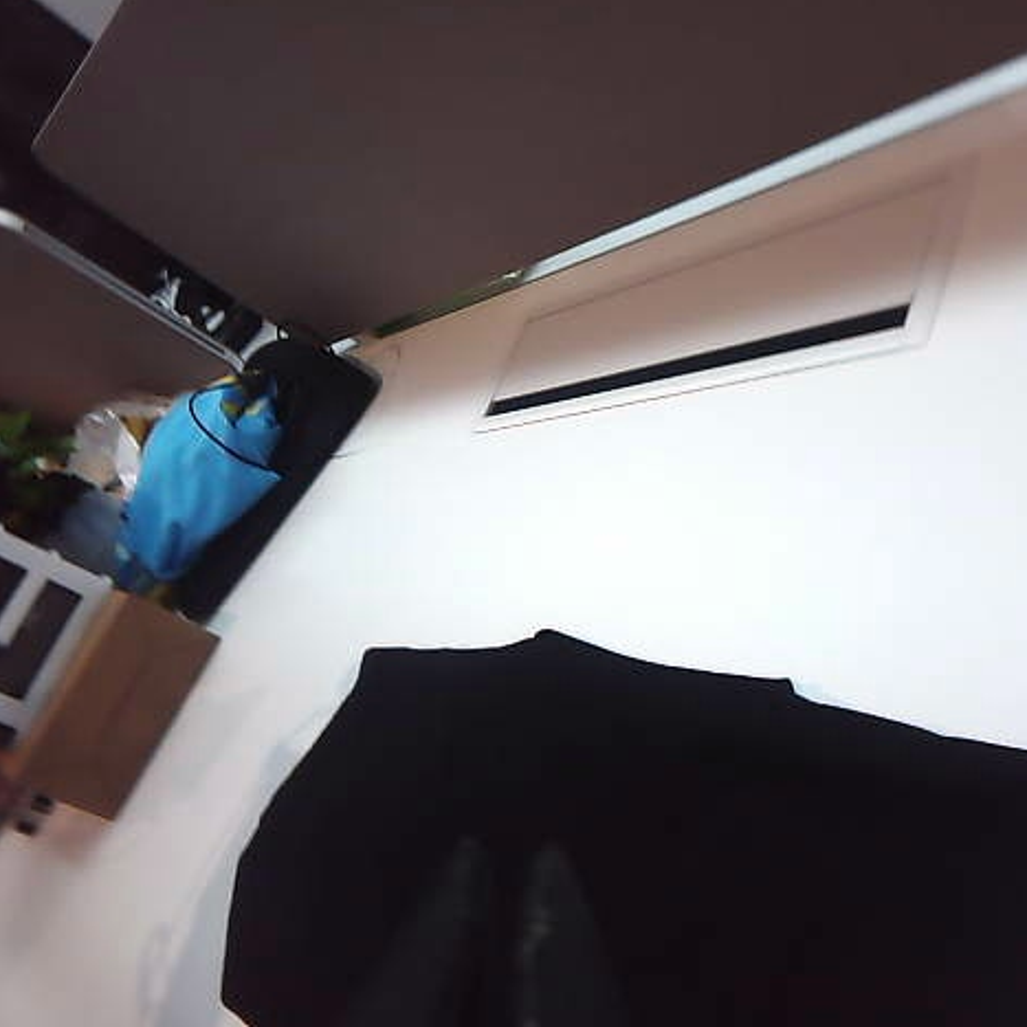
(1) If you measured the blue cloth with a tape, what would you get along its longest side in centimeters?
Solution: around 21.5 centimetres
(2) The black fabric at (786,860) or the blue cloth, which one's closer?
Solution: the black fabric
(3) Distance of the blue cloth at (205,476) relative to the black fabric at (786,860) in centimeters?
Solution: around 75.3 centimetres
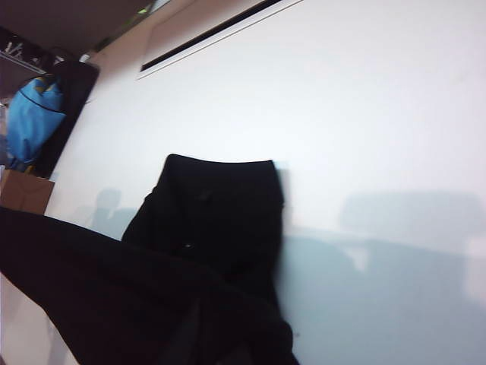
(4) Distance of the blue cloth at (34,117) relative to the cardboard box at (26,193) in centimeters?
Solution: around 17.9 centimetres
